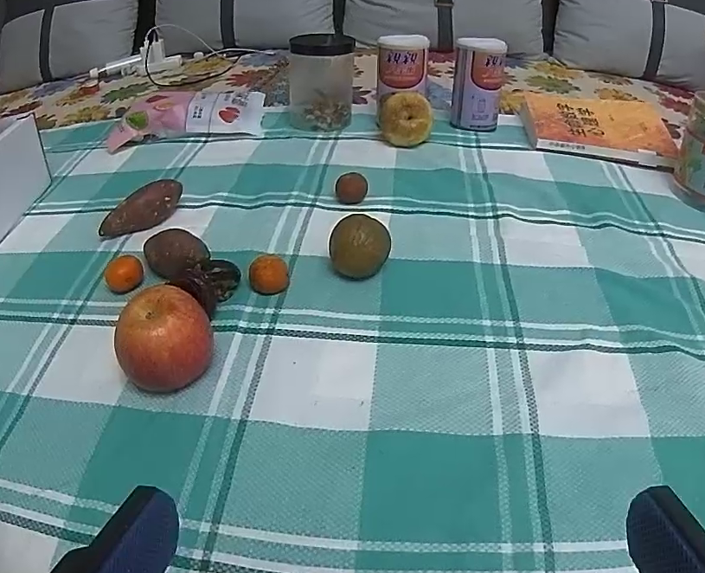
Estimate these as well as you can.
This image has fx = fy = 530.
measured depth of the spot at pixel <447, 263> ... 438 millimetres
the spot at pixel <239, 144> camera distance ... 653 millimetres
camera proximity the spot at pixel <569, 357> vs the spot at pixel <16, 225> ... the spot at pixel <569, 357>
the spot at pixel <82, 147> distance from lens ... 701 millimetres
